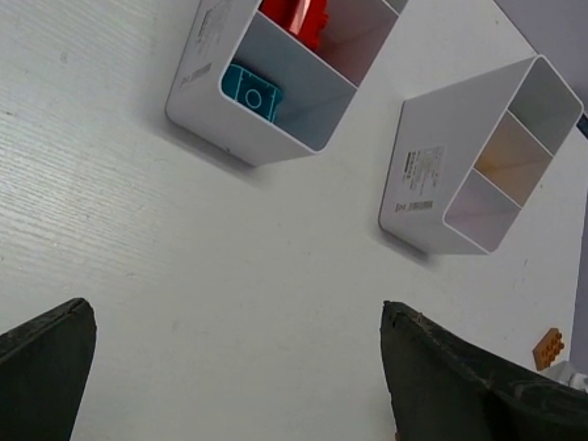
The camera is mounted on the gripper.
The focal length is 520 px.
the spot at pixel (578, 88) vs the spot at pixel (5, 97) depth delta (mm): 513
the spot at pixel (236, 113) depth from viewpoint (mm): 331
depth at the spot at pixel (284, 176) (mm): 434
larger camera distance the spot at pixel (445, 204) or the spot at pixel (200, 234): spot at pixel (445, 204)
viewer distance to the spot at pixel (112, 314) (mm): 327
